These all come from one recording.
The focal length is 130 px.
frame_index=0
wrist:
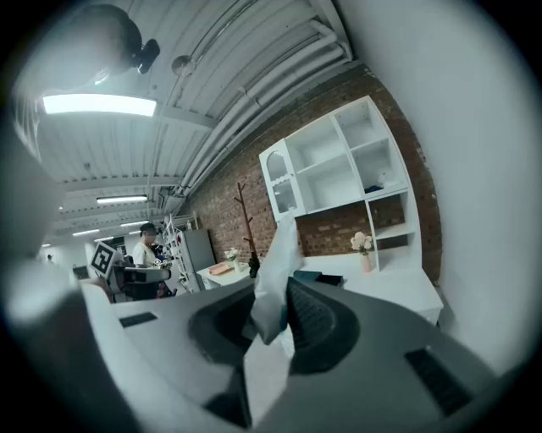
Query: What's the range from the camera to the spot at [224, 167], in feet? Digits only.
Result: 6.7
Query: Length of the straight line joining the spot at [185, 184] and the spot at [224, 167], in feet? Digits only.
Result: 4.0
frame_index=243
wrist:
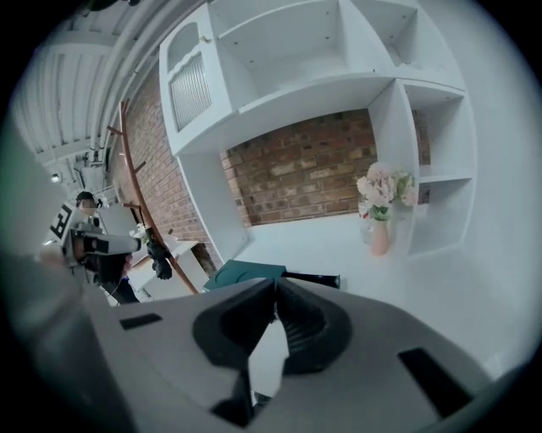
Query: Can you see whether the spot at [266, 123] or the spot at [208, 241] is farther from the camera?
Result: spot at [208, 241]
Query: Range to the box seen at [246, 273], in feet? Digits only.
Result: 1.2
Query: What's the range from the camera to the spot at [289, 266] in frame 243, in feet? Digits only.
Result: 1.5
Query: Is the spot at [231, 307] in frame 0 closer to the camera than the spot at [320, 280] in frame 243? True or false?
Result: True.
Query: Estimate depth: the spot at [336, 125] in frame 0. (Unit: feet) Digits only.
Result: 2.4
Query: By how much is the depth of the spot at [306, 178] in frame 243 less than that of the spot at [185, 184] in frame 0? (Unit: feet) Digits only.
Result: 6.3
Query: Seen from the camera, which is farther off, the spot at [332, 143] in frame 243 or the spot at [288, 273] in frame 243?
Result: spot at [332, 143] in frame 243
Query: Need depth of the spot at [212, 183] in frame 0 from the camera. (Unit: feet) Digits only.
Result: 7.7
